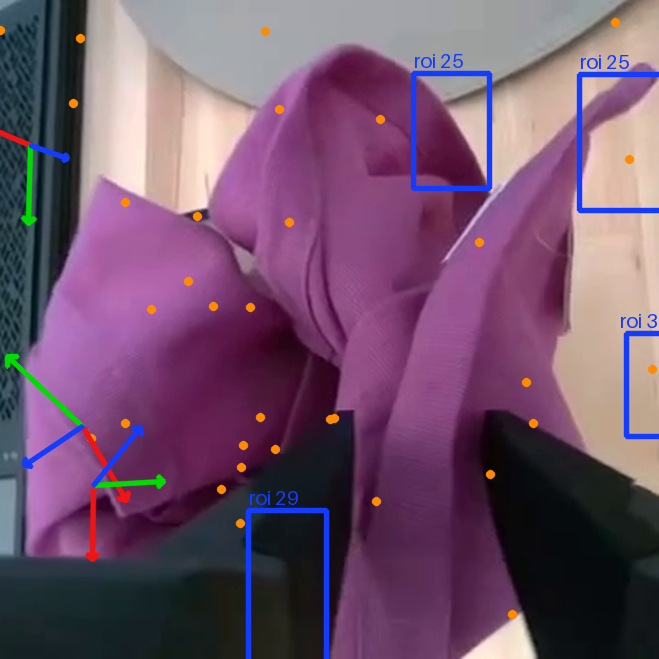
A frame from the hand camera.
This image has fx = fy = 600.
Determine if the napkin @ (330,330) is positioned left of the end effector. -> yes
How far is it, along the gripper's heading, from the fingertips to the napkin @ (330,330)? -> approximately 0.8 centimetres
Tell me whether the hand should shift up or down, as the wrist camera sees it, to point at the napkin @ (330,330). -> up
